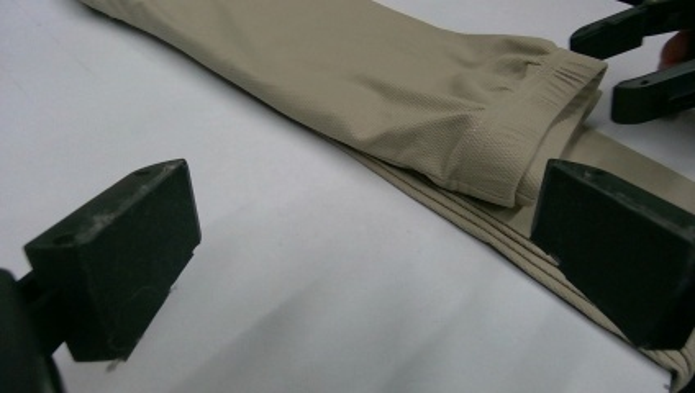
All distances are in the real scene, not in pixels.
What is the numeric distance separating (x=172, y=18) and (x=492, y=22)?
0.263 metres

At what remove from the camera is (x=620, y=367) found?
0.124 m

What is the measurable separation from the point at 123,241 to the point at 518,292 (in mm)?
134

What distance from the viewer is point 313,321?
120 mm

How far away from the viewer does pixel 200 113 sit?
18.1 cm

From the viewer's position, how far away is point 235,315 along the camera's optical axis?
0.385 feet

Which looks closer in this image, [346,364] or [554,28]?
[346,364]

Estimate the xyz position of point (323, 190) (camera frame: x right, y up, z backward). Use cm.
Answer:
(-1.1, 0.3, -15.7)

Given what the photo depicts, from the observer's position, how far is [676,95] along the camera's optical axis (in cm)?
16.3

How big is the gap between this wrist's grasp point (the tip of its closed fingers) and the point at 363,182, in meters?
0.055

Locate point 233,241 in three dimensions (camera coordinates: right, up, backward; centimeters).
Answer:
(-4.4, -1.7, -13.6)

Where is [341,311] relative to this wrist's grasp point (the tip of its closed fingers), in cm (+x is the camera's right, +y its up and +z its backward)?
(-0.7, -4.5, -1.6)

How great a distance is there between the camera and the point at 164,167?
7.9cm

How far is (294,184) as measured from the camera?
157mm

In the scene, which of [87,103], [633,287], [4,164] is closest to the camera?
[633,287]

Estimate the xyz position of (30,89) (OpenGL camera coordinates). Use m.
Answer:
(-0.159, 0.054, -0.176)

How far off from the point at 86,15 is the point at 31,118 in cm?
10.8

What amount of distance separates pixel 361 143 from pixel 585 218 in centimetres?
10.8

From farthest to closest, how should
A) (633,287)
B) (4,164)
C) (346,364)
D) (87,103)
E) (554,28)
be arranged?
1. (554,28)
2. (87,103)
3. (4,164)
4. (346,364)
5. (633,287)

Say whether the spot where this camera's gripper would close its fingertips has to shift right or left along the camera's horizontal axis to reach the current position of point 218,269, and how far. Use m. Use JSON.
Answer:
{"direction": "left", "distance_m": 0.051}

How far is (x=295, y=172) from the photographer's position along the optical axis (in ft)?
0.531

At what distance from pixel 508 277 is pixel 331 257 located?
71 mm

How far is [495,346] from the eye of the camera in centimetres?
12.3

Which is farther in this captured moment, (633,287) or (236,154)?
(236,154)

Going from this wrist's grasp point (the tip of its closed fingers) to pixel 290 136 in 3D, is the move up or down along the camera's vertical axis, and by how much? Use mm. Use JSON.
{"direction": "up", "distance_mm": 25}

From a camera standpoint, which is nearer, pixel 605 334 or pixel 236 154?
pixel 605 334

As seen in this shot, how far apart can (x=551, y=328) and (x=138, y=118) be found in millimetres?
202
